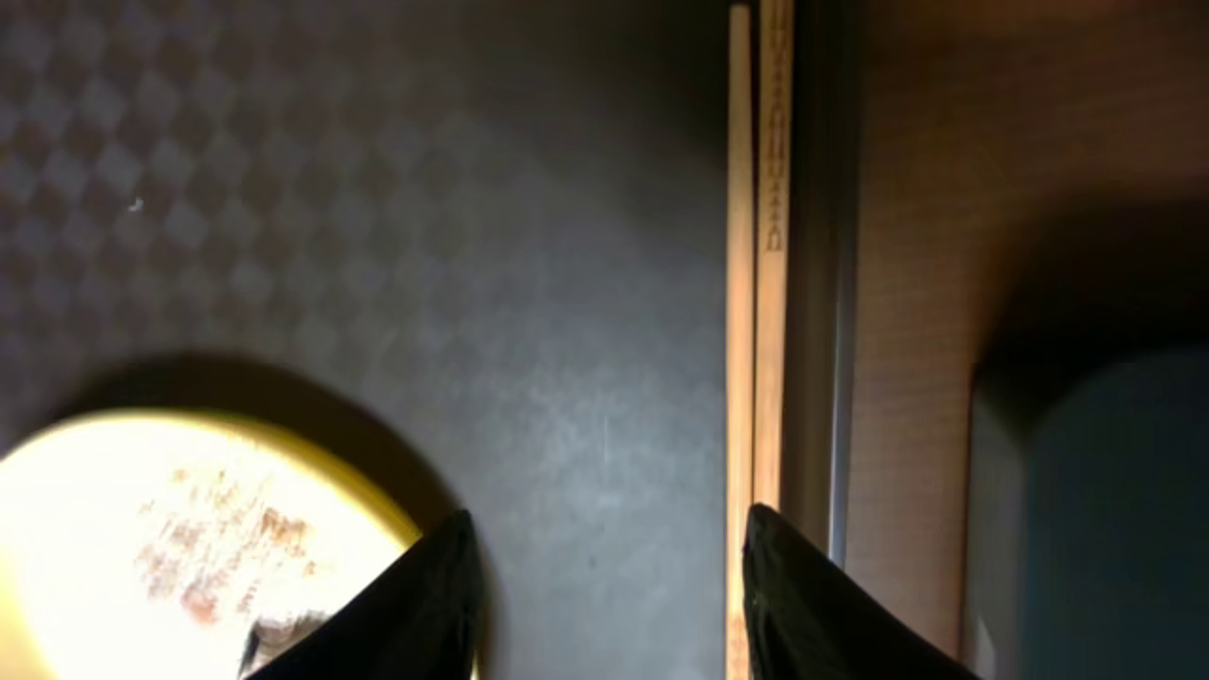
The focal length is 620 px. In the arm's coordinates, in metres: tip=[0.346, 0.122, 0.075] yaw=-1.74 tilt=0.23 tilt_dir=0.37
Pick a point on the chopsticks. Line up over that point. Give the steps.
Chopsticks: pixel (754, 284)
Going straight down, the gripper lands at: (635, 392)
Offset right in the image ≈ 0.031 m
Offset up in the image ≈ 0.033 m
Image right, in the arm's axes = (cos(yaw), sin(yaw)) = (cos(-1.74), sin(-1.74)) = (-0.168, -0.986)
Image up, in the arm's axes = (-sin(yaw), cos(yaw)) = (0.986, -0.168)
Move = offset right × image right + offset up × image up = 0.031 × (-0.168, -0.986) + 0.033 × (0.986, -0.168) = (0.027, -0.036) m
Goal = tip + move = (0.346, 0.122) + (0.027, -0.036) = (0.373, 0.086) m
Length of the move = √(0.027² + (-0.036)²) = 0.045 m
Lined up already (within 0.02 m)? 0.045 ≥ 0.02, so no
